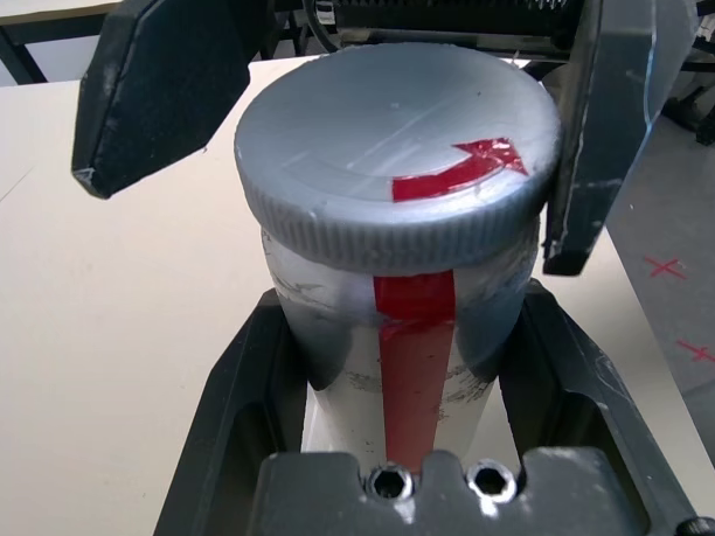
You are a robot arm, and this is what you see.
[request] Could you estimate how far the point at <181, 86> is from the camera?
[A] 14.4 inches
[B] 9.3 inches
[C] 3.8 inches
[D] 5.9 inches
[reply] C
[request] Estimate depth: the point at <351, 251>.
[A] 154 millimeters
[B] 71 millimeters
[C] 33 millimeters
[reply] B
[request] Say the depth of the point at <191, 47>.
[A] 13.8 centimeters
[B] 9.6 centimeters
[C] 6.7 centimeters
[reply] B
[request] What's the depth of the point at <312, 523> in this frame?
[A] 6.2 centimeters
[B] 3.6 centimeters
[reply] A
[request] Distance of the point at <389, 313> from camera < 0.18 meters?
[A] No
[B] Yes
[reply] B
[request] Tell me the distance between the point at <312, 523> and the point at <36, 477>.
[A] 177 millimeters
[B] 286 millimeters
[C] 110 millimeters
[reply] B
